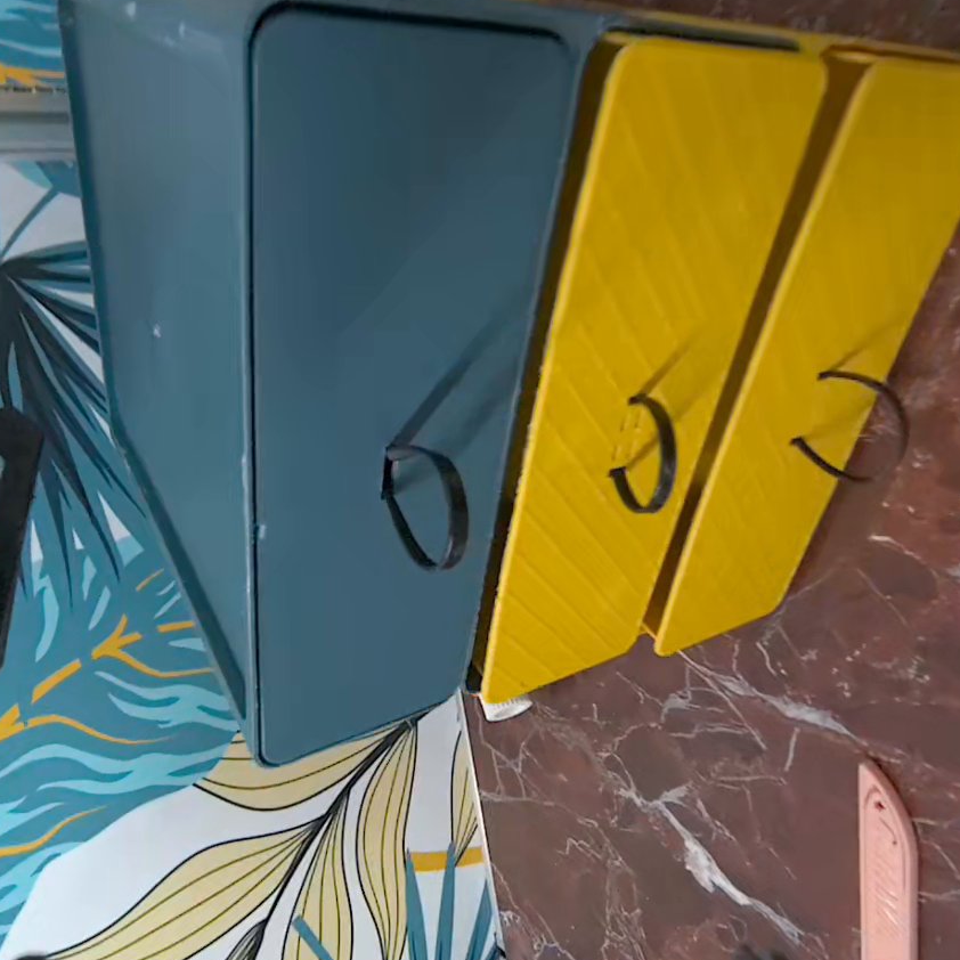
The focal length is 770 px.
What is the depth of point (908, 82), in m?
0.195
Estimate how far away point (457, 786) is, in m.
0.687
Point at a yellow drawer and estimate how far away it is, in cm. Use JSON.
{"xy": [702, 127], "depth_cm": 18.2}
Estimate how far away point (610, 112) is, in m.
0.169
